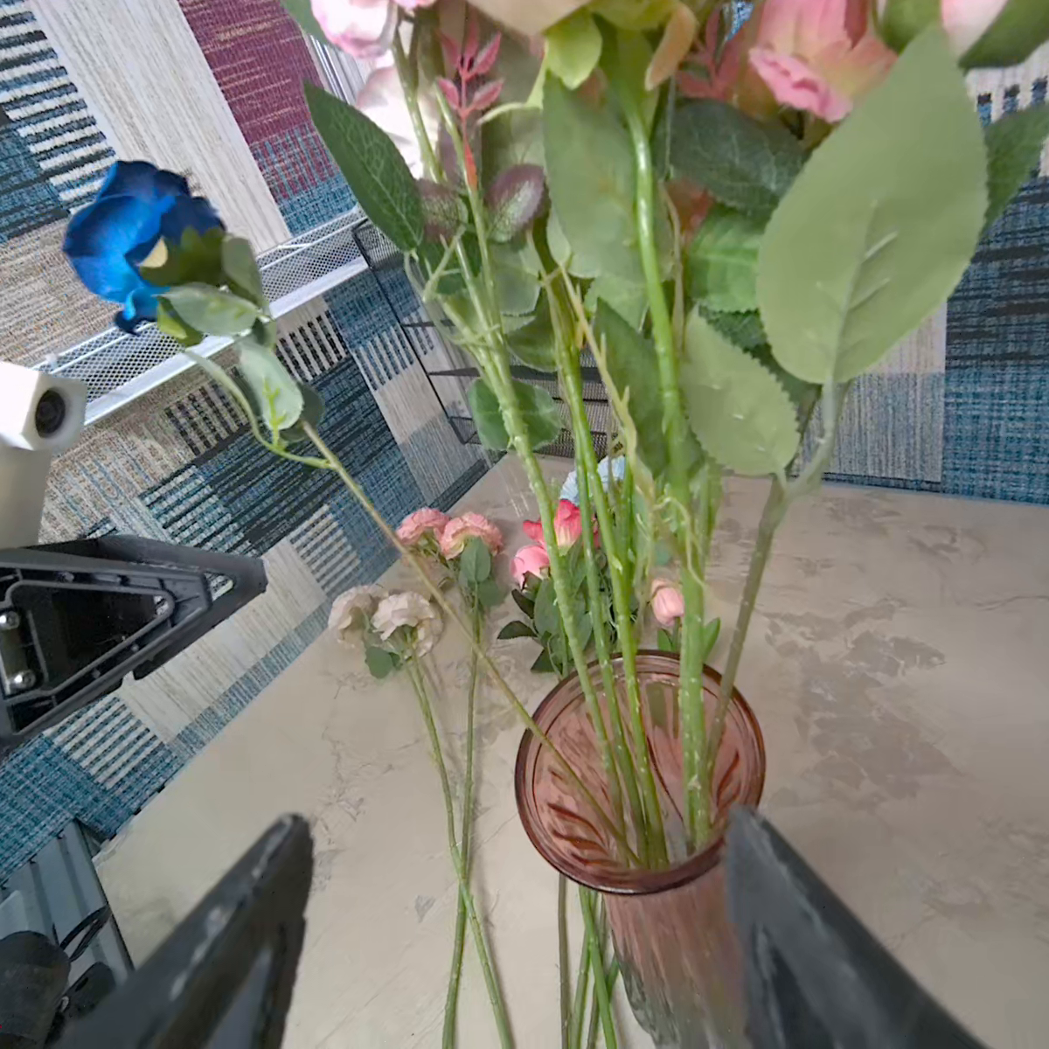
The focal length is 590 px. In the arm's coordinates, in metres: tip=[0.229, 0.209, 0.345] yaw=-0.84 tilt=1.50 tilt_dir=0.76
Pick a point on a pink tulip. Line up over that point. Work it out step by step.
Pink tulip: pixel (822, 59)
Spot straight below the gripper: below the image
Gap right in the image: about 0.108 m
Gap up in the image: about 0.130 m
Image right, in the arm's axes = (cos(yaw), sin(yaw)) = (cos(-0.84), sin(-0.84)) = (0.667, -0.745)
Image up, in the arm's axes = (-sin(yaw), cos(yaw)) = (0.745, 0.667)
Move = gap right * image right + gap up * image up = 0.108 * (0.667, -0.745) + 0.130 * (0.745, 0.667) = (0.169, 0.006) m
New position = tip + move = (0.229, 0.209) + (0.169, 0.006) = (0.398, 0.215) m
Length of the move = sqrt(0.169^2 + 0.006^2) = 0.169 m
Lined up before moving (within 0.02 m)? 0.169 >= 0.02, so no
